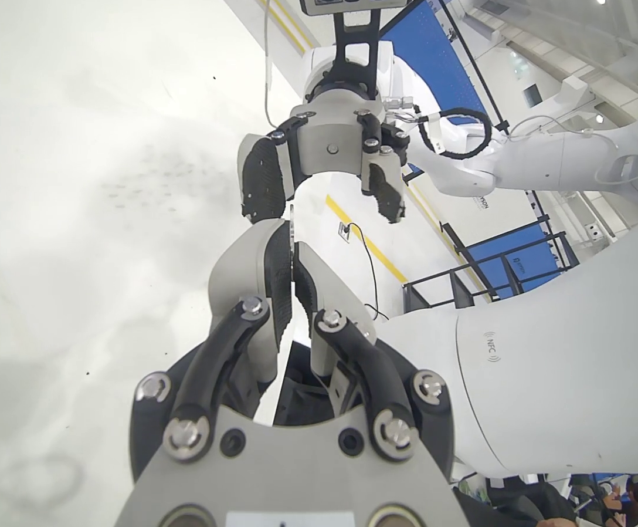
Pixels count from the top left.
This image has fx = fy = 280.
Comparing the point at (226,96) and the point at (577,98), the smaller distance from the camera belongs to the point at (226,96).
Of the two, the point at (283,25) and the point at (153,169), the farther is the point at (283,25).
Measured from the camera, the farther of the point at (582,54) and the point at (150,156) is the point at (582,54).
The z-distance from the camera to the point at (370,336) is 4 inches.
